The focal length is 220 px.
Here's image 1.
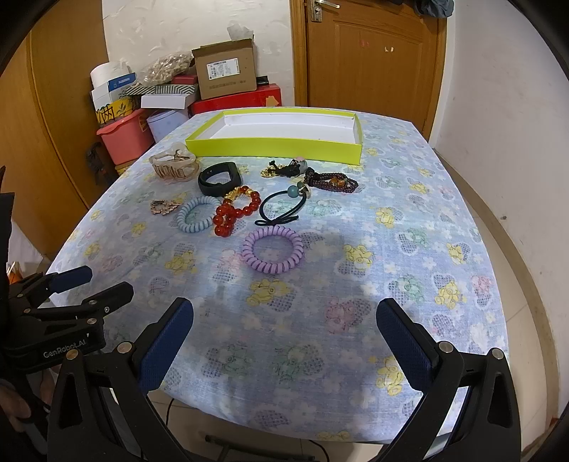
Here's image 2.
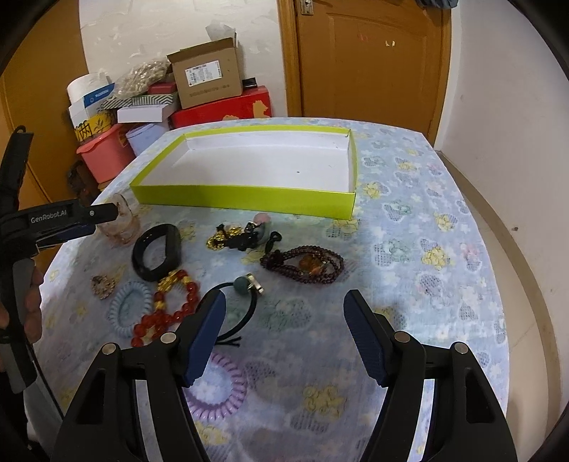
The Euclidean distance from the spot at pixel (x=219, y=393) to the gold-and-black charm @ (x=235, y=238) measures 12.7 cm.
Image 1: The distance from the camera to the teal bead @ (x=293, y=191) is 23.7 cm.
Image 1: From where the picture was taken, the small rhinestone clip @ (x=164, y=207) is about 24.8 cm away.
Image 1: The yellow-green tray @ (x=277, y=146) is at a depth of 29.3 cm.
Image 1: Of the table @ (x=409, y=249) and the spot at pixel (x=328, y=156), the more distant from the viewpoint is the spot at pixel (x=328, y=156).
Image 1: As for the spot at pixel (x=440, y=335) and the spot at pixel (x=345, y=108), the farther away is the spot at pixel (x=345, y=108).
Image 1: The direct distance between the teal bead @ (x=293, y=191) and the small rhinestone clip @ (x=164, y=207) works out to 16.3 cm.
